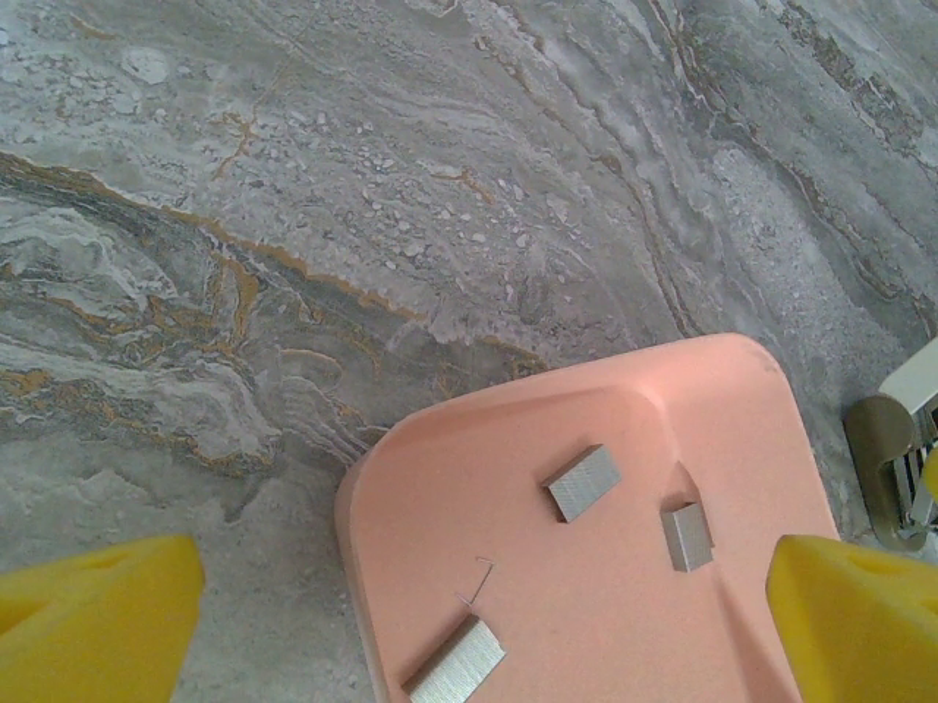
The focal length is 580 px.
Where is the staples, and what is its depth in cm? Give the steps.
Location: (582, 482)
Edge pixels: (569, 464), (597, 500)
Size in the image = sqrt((597 - 569)**2 + (500 - 464)**2) = 46 px
Real size ~ 1.4 cm
Distance from the camera = focal length * real size / size in the image = 580 * 1.4 / 46 = 17.7 cm
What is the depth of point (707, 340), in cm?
15.6
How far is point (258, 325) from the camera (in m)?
0.146
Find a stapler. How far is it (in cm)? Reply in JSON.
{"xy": [897, 447], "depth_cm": 22.5}
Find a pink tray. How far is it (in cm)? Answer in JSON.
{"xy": [440, 432], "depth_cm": 15.8}
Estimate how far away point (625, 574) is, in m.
0.175
